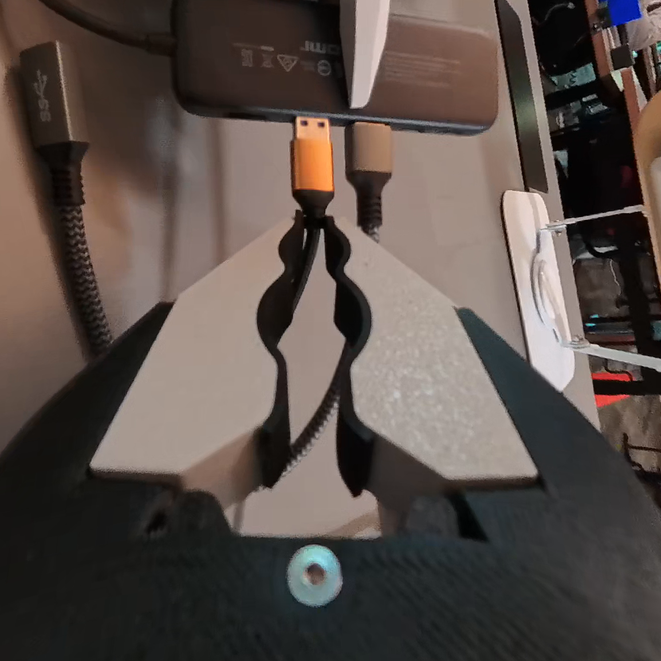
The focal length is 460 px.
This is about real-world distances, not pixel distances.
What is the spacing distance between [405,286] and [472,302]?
0.30 metres

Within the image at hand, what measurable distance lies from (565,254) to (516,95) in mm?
230

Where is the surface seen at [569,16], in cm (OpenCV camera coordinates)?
(85.1, -112.4, 150.8)

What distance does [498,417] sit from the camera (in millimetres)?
76

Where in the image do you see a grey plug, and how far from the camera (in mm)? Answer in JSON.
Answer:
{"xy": [369, 153], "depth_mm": 150}

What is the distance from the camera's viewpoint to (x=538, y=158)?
1.948 feet

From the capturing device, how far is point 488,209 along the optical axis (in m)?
0.43

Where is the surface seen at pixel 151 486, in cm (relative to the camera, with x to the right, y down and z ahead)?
(-2.4, 2.0, 6.6)

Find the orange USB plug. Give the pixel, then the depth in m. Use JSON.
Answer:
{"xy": [311, 162], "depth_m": 0.138}

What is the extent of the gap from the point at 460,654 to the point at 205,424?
0.139 ft

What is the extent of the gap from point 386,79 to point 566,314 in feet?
1.81

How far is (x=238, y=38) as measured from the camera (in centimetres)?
13.1

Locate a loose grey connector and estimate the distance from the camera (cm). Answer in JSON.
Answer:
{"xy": [51, 94], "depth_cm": 12.3}

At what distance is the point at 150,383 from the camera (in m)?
0.08

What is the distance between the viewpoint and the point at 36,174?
0.13 meters

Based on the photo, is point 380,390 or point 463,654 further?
point 380,390

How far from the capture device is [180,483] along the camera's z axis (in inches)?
2.63

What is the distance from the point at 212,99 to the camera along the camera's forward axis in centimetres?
13.2
